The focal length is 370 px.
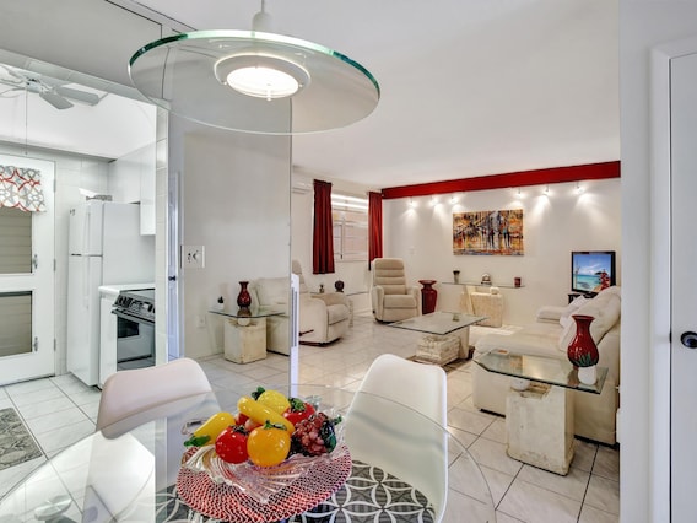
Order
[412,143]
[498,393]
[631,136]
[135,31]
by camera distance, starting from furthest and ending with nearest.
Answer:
[412,143]
[498,393]
[135,31]
[631,136]

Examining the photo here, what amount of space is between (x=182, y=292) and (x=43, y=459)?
96 centimetres

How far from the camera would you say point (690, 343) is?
146 cm

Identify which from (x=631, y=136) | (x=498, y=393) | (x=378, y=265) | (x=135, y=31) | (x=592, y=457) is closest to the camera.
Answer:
(x=631, y=136)

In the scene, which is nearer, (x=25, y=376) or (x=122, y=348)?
(x=25, y=376)

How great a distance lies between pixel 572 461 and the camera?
2.26 meters

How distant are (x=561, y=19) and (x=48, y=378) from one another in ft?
10.8

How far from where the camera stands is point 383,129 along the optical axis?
3941 mm

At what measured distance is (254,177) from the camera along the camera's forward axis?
2.56m

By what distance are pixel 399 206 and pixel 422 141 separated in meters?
3.35

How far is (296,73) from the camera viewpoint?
1091mm

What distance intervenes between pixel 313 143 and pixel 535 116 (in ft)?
7.78

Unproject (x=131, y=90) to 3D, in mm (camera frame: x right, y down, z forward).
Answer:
(-1097, -867, 1912)

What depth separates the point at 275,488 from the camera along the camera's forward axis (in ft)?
2.90

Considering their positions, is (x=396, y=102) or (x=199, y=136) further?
(x=396, y=102)

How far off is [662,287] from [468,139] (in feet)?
10.2

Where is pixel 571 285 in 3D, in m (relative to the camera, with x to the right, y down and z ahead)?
(3.42, 0.37, 5.70)

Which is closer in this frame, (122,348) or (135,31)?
(135,31)

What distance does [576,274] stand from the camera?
5.56 metres

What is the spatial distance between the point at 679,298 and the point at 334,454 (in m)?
1.50

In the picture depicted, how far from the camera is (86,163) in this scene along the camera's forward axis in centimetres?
209

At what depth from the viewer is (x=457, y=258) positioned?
6911 mm

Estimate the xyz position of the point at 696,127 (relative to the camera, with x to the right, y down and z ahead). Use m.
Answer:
(1.37, -0.53, 1.46)
